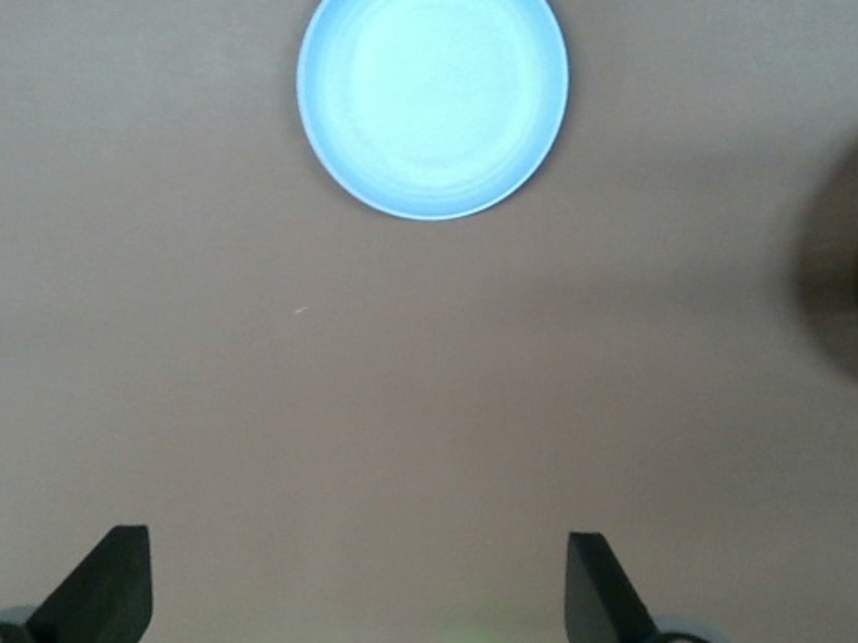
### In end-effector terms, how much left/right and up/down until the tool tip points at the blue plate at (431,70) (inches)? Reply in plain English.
Approximately 1.2 inches to the right and 8.2 inches up.

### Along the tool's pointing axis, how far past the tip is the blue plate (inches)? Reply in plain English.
15.5 inches forward.

